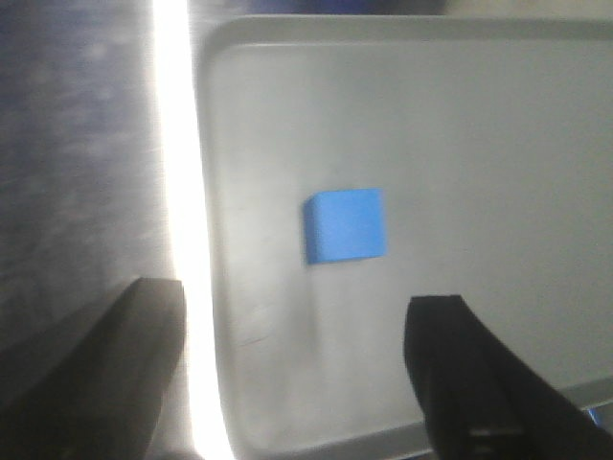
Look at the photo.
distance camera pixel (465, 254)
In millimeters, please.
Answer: Around 285 millimeters.
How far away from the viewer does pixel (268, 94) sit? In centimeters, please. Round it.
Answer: Around 27 centimeters.
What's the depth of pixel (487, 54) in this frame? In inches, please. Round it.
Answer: Around 12 inches.
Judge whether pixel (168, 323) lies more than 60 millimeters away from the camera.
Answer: Yep.
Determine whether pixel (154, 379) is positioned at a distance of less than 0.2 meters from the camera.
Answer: Yep.
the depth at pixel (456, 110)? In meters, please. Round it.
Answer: Around 0.30 meters.
